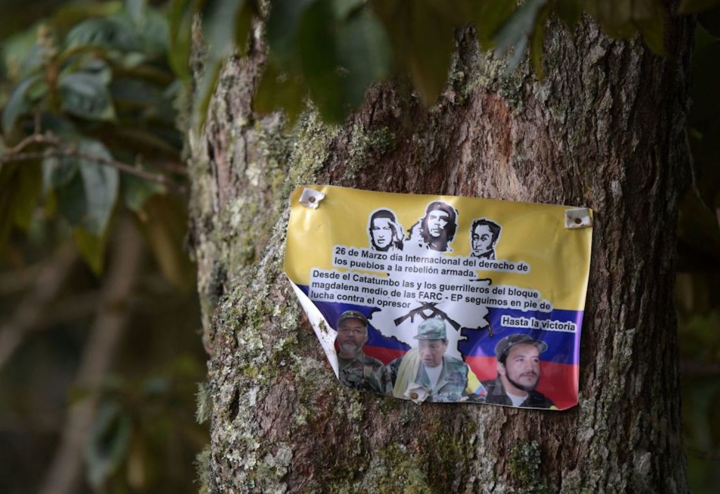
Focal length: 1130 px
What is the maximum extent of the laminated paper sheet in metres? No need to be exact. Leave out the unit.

0.28

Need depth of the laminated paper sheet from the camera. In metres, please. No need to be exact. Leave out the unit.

1.04

